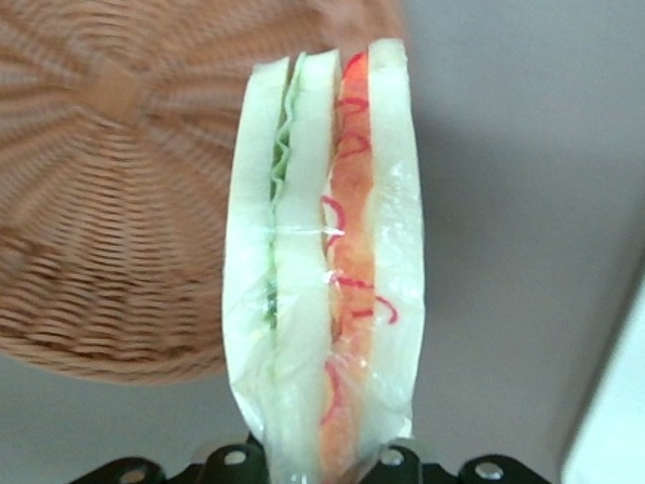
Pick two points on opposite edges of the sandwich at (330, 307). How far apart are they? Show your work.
Physical size ≈ 4.5 cm
Edges: (222, 307), (423, 307)
Size in the image = 423 - 222 = 201 px
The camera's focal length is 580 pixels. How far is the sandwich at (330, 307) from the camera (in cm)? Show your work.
Depth = focal length * physical size / size in the image = 580 * 4.5 / 201 = 13.0 cm
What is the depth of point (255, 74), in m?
0.16
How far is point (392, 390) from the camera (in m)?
0.12
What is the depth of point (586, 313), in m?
0.33
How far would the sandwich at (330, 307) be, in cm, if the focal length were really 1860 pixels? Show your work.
Depth = focal length * physical size / size in the image = 1860 * 4.5 / 201 = 41.6 cm
